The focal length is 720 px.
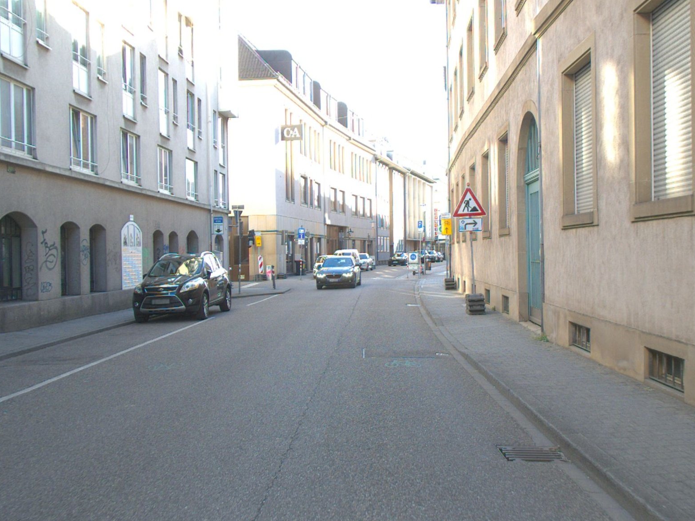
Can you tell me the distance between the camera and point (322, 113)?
63.5 metres

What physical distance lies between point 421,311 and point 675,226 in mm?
13100

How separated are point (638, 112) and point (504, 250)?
9.25 m

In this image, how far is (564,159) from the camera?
35.6 ft

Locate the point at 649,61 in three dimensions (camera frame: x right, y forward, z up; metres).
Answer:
(3.37, 7.99, 2.11)

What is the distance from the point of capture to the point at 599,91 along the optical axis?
9.25 meters

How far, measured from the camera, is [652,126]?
764 cm

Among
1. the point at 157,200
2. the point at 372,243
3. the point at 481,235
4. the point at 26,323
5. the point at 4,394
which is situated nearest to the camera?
the point at 4,394

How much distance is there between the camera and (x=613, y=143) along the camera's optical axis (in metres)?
8.82

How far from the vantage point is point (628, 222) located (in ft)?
27.7

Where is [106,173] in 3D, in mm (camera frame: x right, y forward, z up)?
(-6778, 20476, 2337)

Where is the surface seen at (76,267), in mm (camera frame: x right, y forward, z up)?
(-7013, 18878, -178)

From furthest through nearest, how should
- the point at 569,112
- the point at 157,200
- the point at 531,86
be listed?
the point at 157,200 → the point at 531,86 → the point at 569,112

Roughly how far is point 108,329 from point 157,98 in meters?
10.7

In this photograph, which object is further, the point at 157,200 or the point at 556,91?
the point at 157,200

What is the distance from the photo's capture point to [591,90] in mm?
10183

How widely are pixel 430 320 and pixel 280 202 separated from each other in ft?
104

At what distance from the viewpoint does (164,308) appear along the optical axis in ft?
59.4

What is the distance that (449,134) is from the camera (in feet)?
105

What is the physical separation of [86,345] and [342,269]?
65.0 feet

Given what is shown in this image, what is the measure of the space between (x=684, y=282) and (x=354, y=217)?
65954mm

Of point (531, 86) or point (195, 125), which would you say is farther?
point (195, 125)

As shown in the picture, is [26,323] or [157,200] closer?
[26,323]
